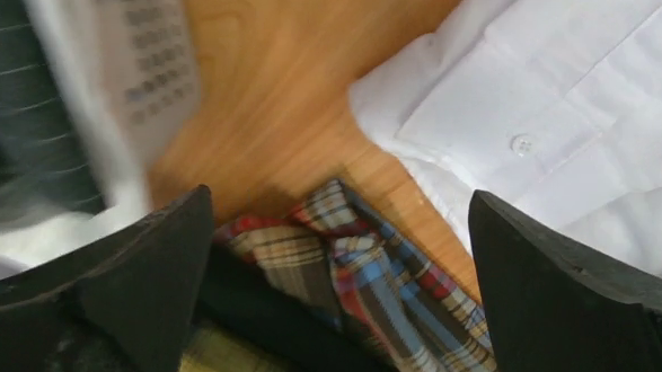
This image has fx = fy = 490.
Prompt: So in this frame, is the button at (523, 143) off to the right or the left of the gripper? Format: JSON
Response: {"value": "right"}

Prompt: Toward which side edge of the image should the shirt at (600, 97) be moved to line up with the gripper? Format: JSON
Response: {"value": "left"}

